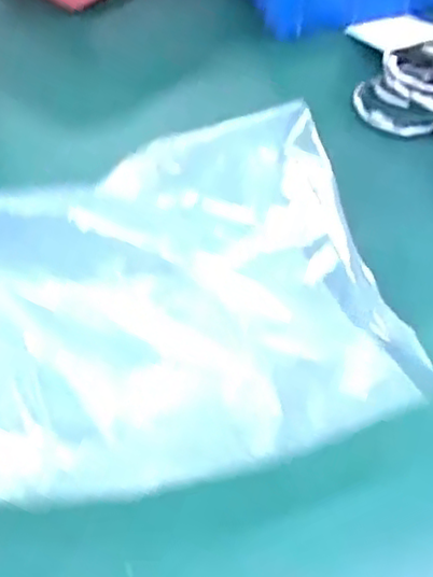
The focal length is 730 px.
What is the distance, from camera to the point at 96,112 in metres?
0.560

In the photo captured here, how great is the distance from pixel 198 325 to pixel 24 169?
11.68 inches

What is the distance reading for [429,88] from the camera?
52.1 centimetres

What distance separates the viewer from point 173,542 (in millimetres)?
336

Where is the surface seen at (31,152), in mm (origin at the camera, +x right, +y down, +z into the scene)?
(-143, -106, 553)

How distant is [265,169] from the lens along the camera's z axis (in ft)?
1.085

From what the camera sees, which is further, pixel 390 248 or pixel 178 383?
pixel 390 248

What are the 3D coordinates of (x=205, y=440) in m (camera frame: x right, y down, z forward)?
(-0.005, 0.063, 0.304)

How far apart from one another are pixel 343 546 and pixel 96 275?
6.51 inches

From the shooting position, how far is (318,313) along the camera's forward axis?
31.3 cm

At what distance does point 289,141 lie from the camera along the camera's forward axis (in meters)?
0.336

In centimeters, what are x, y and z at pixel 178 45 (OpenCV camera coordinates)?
(-3.1, -19.9, 58.9)

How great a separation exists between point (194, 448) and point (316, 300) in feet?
0.265

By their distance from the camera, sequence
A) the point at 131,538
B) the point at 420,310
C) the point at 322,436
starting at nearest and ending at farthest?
1. the point at 322,436
2. the point at 131,538
3. the point at 420,310

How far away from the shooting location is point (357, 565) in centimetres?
33.1

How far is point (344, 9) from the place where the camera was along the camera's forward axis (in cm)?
57.9

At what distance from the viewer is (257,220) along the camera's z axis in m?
0.322

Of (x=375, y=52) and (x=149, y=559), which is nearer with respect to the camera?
(x=149, y=559)

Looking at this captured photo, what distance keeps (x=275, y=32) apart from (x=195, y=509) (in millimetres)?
404

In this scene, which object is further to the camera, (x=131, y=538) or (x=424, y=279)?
(x=424, y=279)

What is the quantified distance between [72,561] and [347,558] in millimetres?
123

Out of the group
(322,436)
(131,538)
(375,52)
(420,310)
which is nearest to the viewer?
(322,436)
